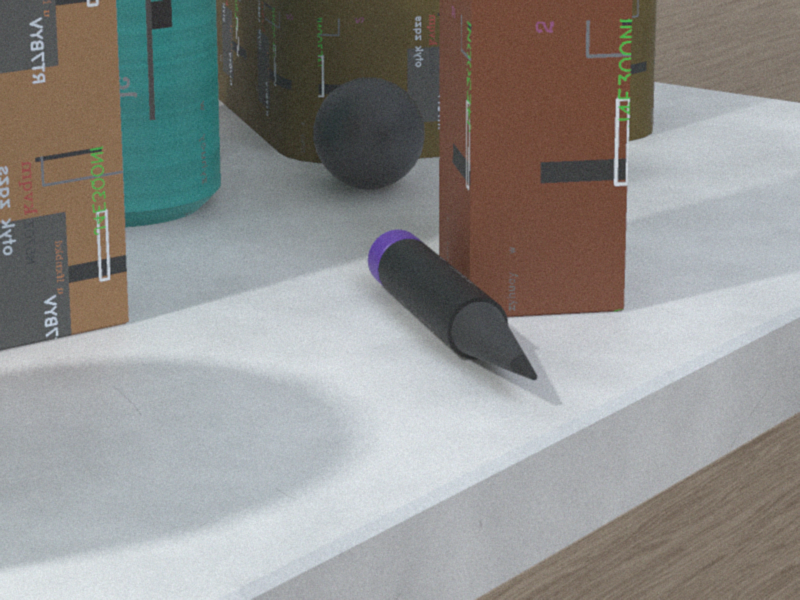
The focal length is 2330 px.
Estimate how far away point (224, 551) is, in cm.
44.1
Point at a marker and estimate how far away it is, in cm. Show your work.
Position in the image: (446, 301)
Edge pixels: (435, 333), (476, 286)
Size in the image = sqrt((476 - 435)^2 + (333 - 286)^2) = 62 px
True size ≈ 1.5 cm
Distance = focal length * true size / size in the image = 2330 * 1.5 / 62 = 56.4 cm
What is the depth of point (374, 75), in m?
0.724
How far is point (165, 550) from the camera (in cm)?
44.2
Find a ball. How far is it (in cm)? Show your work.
Position in the image: (369, 133)
Edge pixels: (369, 77), (369, 188)
Size in the image = 188 - 77 = 111 px
True size ≈ 3.3 cm
Distance = focal length * true size / size in the image = 2330 * 3.3 / 111 = 69.3 cm
